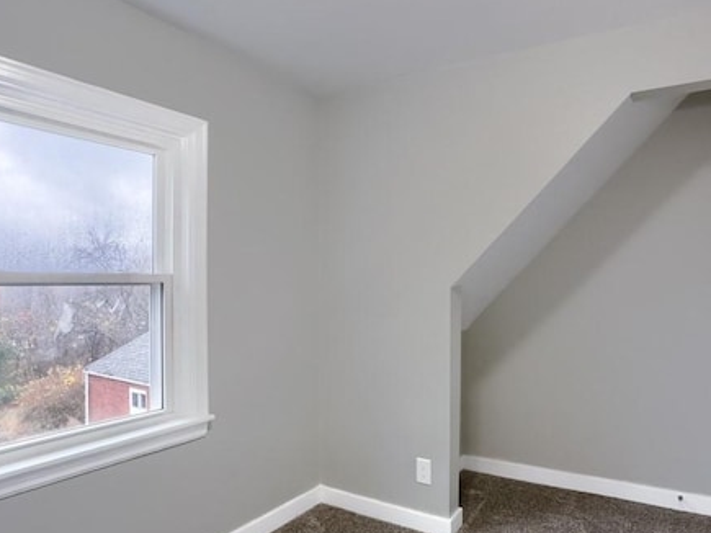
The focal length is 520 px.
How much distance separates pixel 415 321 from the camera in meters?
2.54

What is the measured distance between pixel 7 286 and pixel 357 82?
70.0 inches

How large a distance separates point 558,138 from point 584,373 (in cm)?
147

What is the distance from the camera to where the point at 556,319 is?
3.01m

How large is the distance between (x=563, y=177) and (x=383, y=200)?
2.83 ft

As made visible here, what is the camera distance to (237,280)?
7.74 ft

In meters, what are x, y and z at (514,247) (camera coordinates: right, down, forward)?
(0.81, -0.09, 2.60)

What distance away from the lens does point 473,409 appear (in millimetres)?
3287

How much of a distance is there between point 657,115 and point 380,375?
1.87 meters

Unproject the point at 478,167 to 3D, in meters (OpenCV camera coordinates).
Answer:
(0.56, -0.45, 2.35)

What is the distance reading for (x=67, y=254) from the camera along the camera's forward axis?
72.5 inches

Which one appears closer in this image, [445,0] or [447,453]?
[445,0]

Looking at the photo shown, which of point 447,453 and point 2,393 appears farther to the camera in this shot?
point 447,453

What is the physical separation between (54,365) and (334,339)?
4.49ft

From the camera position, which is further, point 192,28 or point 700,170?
point 700,170

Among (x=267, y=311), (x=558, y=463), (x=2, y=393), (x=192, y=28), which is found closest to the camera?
(x=2, y=393)

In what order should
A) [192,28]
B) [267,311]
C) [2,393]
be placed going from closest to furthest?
[2,393], [192,28], [267,311]

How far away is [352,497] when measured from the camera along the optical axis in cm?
272

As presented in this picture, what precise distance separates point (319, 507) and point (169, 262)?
5.14 ft

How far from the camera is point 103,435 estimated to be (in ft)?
6.22

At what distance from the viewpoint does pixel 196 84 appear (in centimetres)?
219

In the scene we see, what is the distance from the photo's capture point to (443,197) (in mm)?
2451

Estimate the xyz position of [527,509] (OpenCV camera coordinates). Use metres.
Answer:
(0.92, 1.29, 2.70)
